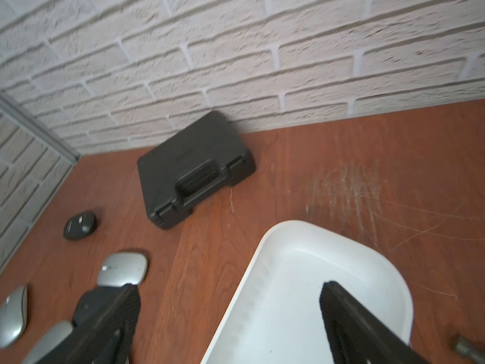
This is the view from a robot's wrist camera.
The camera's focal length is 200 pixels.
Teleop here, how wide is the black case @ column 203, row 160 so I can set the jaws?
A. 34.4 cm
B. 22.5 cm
B.
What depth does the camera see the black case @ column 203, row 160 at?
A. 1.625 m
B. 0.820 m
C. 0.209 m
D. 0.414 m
D.
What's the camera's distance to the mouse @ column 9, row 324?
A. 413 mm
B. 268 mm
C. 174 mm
A.
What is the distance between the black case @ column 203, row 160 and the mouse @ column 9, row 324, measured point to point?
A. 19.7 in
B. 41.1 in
A.
